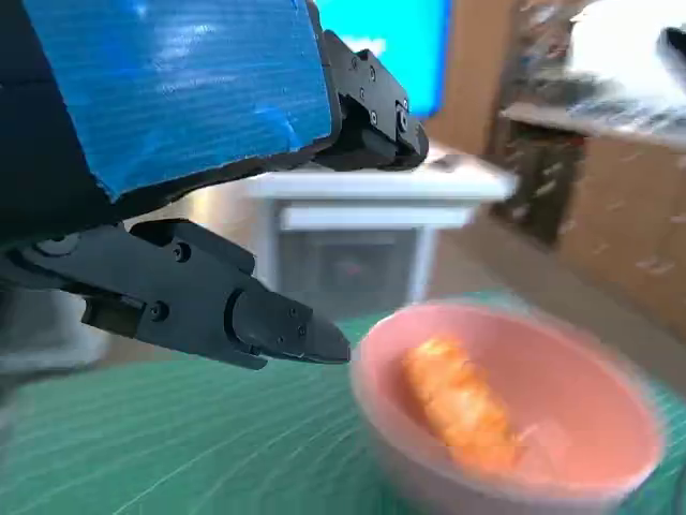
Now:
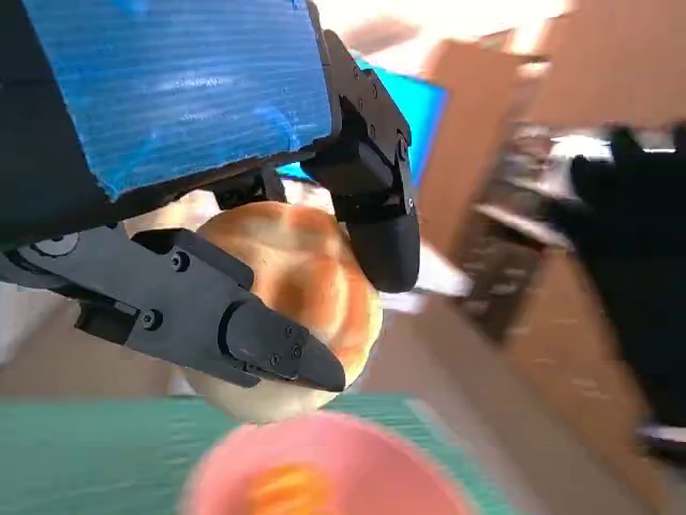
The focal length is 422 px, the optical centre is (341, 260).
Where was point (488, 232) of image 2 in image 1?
[515, 137]
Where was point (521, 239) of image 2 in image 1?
[553, 134]
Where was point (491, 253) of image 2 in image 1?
[523, 156]
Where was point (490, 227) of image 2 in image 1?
[516, 133]
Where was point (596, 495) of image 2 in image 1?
[678, 364]
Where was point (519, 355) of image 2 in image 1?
[573, 251]
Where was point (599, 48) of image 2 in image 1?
out of view
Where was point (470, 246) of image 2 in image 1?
[499, 155]
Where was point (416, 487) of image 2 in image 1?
[540, 341]
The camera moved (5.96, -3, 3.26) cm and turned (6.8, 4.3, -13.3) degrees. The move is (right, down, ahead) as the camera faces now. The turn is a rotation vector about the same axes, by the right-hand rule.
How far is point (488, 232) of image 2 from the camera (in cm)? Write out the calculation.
Match in image 1: (515, 137)
Lens distortion: small
Corrected for the turn = (515, 137) rotated by (-6.8, -4.3, 13.3) degrees = (493, 229)
Disparity in x = 493 - 488 = 5 px, too small to triangulate
Depth by eye: about 295.9 cm
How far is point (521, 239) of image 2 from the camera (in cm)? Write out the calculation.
Match in image 1: (553, 134)
Lens distortion: small
Corrected for the turn = (553, 134) rotated by (-6.8, -4.3, 13.3) degrees = (527, 235)
Disparity in x = 527 - 521 = 6 px, too small to triangulate
Depth by eye: about 264.3 cm
